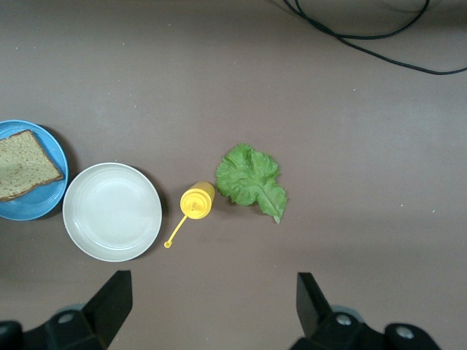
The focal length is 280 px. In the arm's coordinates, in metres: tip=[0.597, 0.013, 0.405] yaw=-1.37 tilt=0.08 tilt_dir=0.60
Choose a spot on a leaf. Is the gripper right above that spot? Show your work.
Leaf: at (246, 173)
Spot straight below the gripper: (234, 197)
Offset right in the image ≈ 0.026 m
Offset up in the image ≈ 0.047 m
Image right, in the arm's axes = (cos(yaw), sin(yaw)) = (cos(-1.37), sin(-1.37)) = (0.199, -0.980)
Image up, in the arm's axes = (-sin(yaw), cos(yaw)) = (0.980, 0.199)
Move = offset right · image right + offset up · image up = 0.026 · (0.199, -0.980) + 0.047 · (0.980, 0.199) = (0.051, -0.016) m
Target = tip + move = (0.597, 0.013) + (0.051, -0.016) = (0.648, -0.003) m
Length of the move = √(0.051² + (-0.016)²) = 0.053 m
Lined up (within 0.02 m)? 0.053 ≥ 0.02, so no
